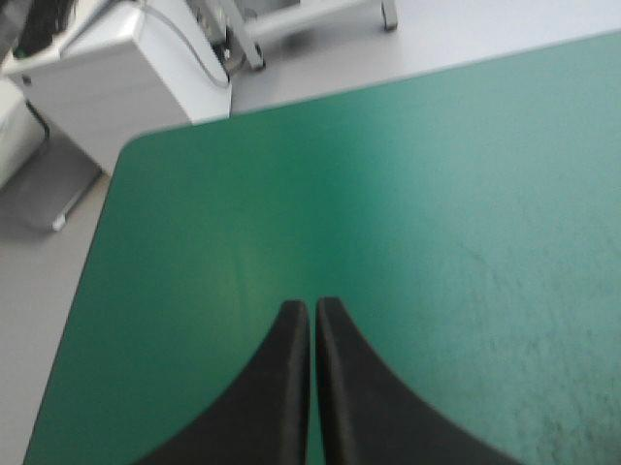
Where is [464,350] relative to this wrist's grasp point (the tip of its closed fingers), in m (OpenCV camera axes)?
(0.113, 0.072, 0.231)

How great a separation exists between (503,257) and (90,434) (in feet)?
1.148

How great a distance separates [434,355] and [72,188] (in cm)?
169.6

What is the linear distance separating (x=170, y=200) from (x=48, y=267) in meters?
1.359

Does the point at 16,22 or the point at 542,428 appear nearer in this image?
the point at 542,428

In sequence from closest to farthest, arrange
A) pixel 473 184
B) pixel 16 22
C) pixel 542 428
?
pixel 542 428 → pixel 473 184 → pixel 16 22

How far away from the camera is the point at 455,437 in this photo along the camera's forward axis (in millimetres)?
63

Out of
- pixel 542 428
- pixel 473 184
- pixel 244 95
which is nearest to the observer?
pixel 542 428

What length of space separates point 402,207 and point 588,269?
0.150m

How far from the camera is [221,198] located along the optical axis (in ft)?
1.636

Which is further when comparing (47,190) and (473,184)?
(47,190)

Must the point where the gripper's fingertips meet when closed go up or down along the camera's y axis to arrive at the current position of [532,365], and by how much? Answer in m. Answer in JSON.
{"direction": "down", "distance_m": 0.077}

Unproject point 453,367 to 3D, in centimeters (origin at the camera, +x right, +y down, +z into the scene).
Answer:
(10.5, 11.4, 34.6)

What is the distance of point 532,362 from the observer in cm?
33.4

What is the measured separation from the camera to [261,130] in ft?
1.779

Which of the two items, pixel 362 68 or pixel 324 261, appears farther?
pixel 362 68

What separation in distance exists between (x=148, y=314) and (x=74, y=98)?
1.065 metres

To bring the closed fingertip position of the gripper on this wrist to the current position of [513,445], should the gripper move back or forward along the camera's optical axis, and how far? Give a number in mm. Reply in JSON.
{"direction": "forward", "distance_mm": 189}

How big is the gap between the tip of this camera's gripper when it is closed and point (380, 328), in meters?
0.268

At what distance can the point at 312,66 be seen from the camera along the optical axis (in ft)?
5.565

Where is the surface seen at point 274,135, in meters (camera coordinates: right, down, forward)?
(-0.036, -0.082, 0.533)

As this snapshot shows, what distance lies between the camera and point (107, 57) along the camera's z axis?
1.201 m

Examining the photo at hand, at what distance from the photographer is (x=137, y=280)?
459 mm

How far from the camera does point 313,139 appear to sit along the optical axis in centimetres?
51.3

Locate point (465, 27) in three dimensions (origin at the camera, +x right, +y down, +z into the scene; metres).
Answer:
(0.518, -0.594, 1.583)

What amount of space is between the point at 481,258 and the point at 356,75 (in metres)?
1.312

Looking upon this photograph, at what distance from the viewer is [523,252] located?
380 mm
